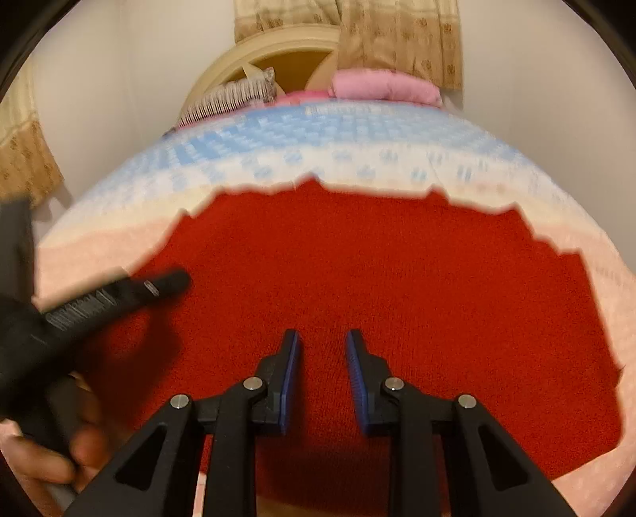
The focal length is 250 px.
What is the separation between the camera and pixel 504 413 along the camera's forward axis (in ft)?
0.259

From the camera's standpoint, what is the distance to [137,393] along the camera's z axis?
0.095 metres

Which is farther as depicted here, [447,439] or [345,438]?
[345,438]

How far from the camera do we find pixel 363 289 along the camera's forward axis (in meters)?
0.139

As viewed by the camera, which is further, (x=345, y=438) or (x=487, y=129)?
(x=487, y=129)

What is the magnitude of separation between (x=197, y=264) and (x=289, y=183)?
0.535 feet

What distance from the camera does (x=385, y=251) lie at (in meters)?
0.161

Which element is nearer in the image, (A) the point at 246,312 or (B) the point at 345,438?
(B) the point at 345,438

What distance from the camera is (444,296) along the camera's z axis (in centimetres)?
13.1

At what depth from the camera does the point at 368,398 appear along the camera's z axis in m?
0.072

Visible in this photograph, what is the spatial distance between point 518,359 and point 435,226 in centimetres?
12.3

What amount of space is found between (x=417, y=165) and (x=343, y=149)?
4.53 inches

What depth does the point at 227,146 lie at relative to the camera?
468mm

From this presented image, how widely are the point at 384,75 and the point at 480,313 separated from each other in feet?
4.112

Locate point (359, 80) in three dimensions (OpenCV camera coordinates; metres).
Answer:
(0.187, -0.887, 0.847)

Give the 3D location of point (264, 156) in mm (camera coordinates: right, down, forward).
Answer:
(-87, -188, 347)

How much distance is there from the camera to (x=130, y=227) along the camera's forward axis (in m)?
0.265

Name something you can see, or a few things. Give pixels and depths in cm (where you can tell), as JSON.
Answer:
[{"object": "headboard", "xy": [278, 52]}, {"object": "sweater", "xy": [398, 271], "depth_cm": 14.7}]
